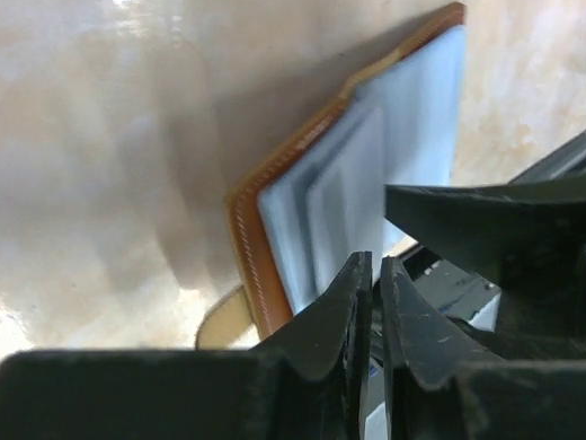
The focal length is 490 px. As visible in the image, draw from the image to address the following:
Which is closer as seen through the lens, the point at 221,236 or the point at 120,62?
the point at 120,62

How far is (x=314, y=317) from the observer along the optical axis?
0.310ft

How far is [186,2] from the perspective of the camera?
137 millimetres

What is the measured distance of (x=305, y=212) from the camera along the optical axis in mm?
151

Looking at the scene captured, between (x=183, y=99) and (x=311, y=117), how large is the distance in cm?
5.5

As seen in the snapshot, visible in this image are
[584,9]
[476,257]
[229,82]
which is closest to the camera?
[229,82]

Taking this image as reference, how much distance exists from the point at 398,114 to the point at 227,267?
0.094 meters

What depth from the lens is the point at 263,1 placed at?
0.496 ft

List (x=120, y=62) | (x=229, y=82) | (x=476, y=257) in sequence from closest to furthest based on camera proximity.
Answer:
1. (x=120, y=62)
2. (x=229, y=82)
3. (x=476, y=257)

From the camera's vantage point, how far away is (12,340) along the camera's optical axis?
157 millimetres

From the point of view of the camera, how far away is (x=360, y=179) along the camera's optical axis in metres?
0.173

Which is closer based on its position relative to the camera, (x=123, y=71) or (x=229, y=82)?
(x=123, y=71)

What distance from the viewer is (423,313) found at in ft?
0.306

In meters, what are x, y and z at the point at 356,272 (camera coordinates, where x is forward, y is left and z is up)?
(0.122, -0.016, -0.013)

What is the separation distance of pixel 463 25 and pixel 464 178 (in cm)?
11.6

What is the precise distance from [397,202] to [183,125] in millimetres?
94

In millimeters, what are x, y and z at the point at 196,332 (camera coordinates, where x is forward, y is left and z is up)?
(208, 38, -45)

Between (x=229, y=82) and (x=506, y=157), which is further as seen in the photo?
(x=506, y=157)

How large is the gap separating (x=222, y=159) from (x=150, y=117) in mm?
31

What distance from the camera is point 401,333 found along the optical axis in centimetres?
8.4

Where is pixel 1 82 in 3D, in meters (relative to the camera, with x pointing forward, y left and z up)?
(0.122, 0.066, 0.031)

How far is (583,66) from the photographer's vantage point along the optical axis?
348 millimetres
